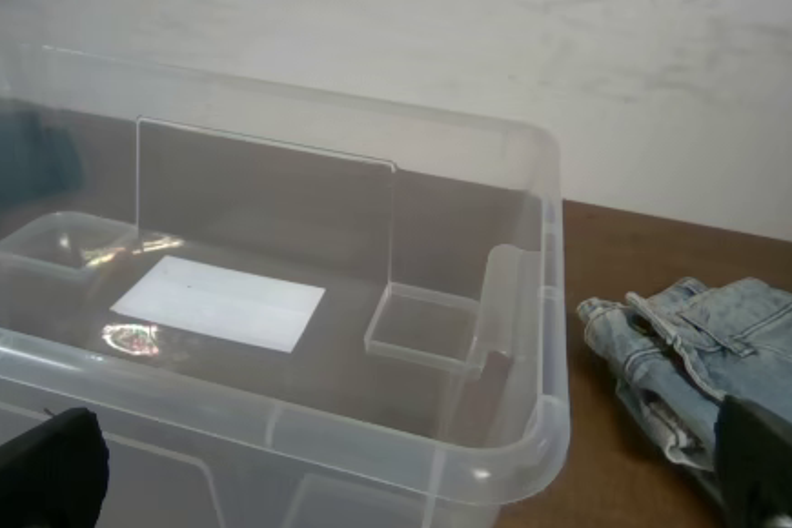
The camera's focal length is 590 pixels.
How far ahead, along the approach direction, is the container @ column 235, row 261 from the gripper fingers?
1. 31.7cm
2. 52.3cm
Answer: 1
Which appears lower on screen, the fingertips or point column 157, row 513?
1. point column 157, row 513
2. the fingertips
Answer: 1
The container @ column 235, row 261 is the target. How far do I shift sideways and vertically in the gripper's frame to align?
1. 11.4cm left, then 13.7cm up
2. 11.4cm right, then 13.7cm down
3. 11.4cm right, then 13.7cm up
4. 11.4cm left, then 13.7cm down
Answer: 4
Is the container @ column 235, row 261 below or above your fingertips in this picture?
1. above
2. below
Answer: 1
